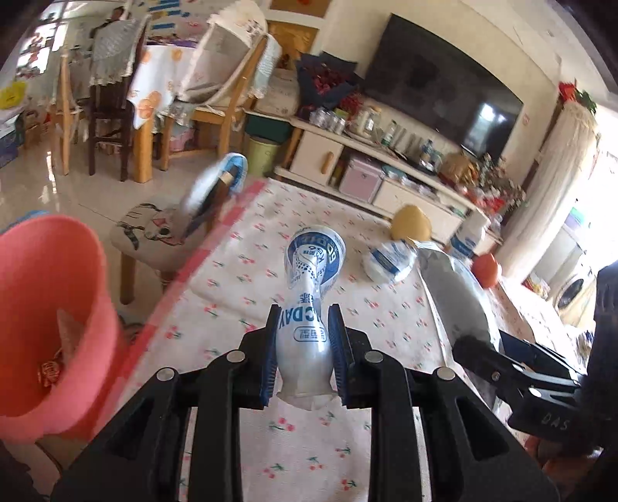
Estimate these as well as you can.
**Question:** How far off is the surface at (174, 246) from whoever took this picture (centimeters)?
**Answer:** 47.5

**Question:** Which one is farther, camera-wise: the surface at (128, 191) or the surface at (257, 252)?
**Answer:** surface at (128, 191)

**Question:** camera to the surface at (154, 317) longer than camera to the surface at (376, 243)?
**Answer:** no

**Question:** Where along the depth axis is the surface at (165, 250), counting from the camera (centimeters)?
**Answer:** 46.1

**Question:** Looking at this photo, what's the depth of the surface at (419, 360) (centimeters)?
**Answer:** 22.3

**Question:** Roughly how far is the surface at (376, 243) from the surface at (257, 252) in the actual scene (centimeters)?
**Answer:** 21.2

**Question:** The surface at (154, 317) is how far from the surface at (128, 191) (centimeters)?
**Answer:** 122.0

